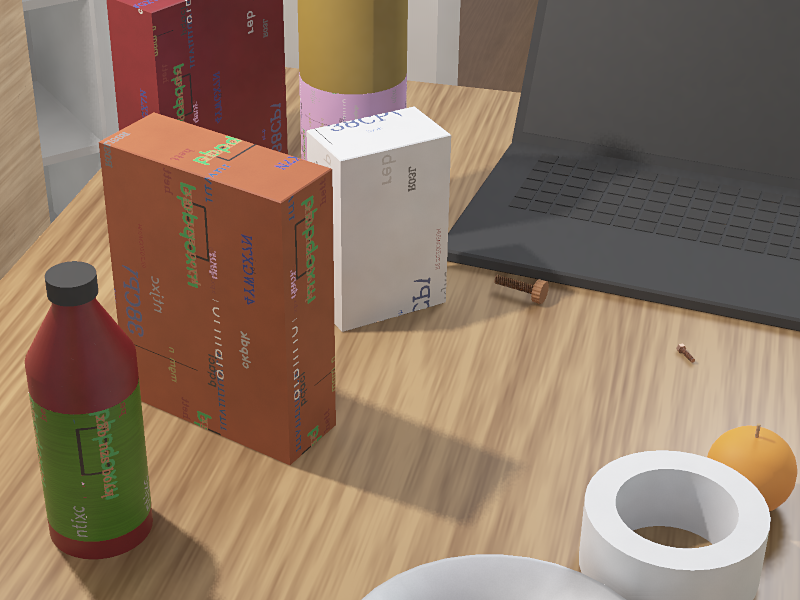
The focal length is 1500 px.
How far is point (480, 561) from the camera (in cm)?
92.8
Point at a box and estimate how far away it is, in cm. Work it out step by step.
Position in the image: (225, 281)
Endpoints: (215, 132), (219, 434)
Apparent size = sqrt((219 - 215)^2 + (434 - 132)^2) = 302 px
Real size: about 21.6 cm
Depth = focal length * real size / apparent size = 1500 * 21.6 / 302 = 107.3 cm
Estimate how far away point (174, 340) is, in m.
1.043
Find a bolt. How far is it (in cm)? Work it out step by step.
Position in the image: (534, 290)
Endpoints: (496, 277), (546, 293)
Apparent size = sqrt((546 - 496)^2 + (293 - 277)^2) = 52 px
Real size: about 4.5 cm
Depth = focal length * real size / apparent size = 1500 * 4.5 / 52 = 129.8 cm
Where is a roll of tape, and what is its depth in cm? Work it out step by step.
Position in the image: (680, 504)
Endpoints: (582, 525), (769, 525)
Apparent size = 769 - 582 = 187 px
Real size: about 11.4 cm
Depth = focal length * real size / apparent size = 1500 * 11.4 / 187 = 91.4 cm
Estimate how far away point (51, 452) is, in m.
0.914
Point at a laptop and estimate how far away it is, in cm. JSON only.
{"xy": [653, 158], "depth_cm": 140.4}
